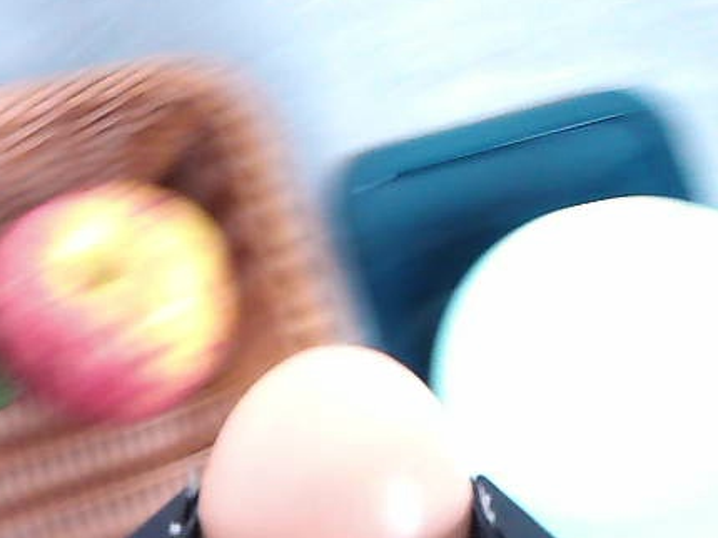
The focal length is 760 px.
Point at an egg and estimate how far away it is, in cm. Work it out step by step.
Location: (333, 503)
Edges: (202, 535), (468, 535)
Span in the image = 468 - 202 = 266 px
Actual span ≈ 3.8 cm
Depth = focal length × actual span / span in the image = 760 × 3.8 / 266 = 10.9 cm
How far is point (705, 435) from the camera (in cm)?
29.9
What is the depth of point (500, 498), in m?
0.120
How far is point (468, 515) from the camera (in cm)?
11.2
